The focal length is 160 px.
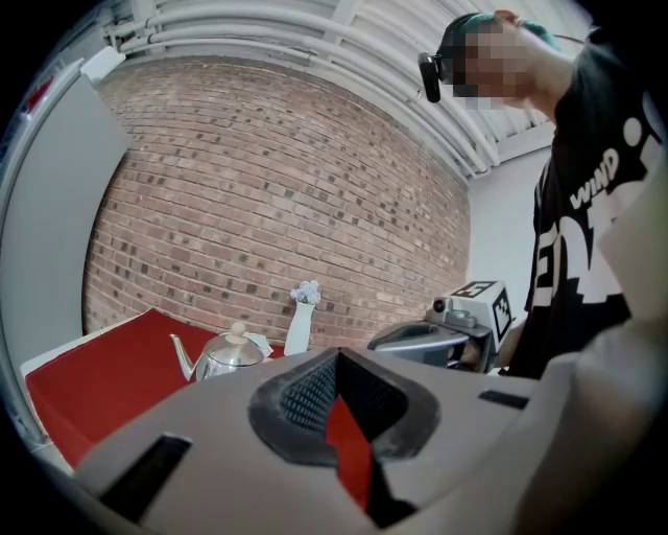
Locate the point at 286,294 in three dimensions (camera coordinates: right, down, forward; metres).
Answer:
(-0.223, 0.121, 0.700)

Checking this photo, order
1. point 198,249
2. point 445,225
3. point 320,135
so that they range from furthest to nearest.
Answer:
1. point 445,225
2. point 320,135
3. point 198,249

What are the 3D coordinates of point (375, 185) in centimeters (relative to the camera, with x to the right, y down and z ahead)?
(24.7, -50.8, 88.8)

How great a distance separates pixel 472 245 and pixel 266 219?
72.18 inches

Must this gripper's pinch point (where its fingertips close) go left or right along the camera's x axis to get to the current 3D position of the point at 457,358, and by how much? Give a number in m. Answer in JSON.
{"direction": "right", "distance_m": 0.131}

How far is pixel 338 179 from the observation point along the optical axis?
0.799 m

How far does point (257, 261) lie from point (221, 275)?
16.8 centimetres

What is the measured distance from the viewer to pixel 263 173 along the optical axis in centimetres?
65.7

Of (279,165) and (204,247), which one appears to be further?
(279,165)

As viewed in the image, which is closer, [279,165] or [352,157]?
[279,165]

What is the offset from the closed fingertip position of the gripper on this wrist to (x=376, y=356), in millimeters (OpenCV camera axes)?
(20, 7, -12)

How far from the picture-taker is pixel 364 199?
85.8 cm

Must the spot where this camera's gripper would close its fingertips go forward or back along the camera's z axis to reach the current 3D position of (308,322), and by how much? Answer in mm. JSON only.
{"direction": "forward", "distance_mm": 530}

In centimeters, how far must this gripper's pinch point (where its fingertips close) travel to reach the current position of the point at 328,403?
4.6

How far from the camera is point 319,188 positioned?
0.760 meters

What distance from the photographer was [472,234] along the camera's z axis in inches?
52.13

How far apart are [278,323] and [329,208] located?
617mm

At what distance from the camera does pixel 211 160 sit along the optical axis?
1.835 ft

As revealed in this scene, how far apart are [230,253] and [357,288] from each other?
25.27 inches

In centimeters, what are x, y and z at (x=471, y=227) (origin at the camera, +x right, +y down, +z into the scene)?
(145.1, -43.4, 134.4)

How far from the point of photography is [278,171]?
2.240 ft

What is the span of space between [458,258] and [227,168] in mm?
1802

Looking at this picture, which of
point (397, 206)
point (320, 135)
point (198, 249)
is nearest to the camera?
point (198, 249)

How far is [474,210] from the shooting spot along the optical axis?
1329 millimetres

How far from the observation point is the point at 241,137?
1.989 ft

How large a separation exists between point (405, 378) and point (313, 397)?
0.164 ft

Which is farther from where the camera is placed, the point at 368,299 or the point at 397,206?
the point at 397,206
